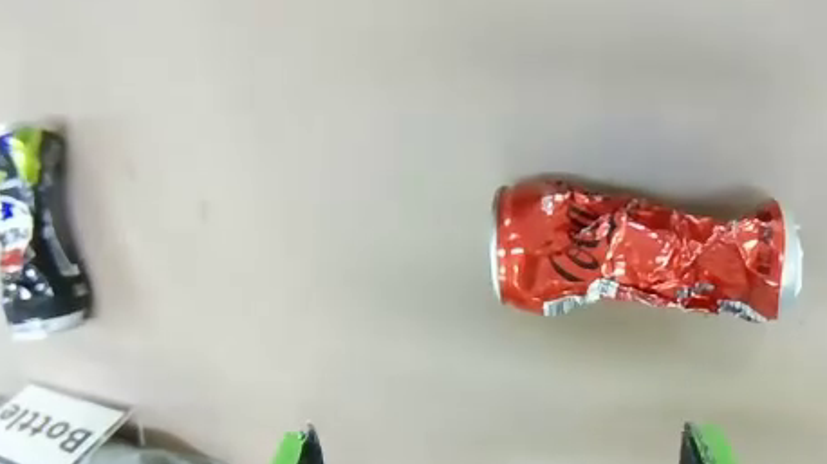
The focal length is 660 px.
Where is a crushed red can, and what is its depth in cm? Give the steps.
Location: (640, 250)
Edge pixels: (491, 243), (800, 252)
Span in the image = sqrt((800 - 491)**2 + (252 - 243)**2) = 309 px
Actual span ~ 12.2 cm
Depth = focal length * actual span / span in the image = 660 * 12.2 / 309 = 26.1 cm
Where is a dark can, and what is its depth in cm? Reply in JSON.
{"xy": [33, 228], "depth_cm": 33.7}
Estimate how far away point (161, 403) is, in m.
0.379
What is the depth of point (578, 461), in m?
0.317
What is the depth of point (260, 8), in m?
0.319
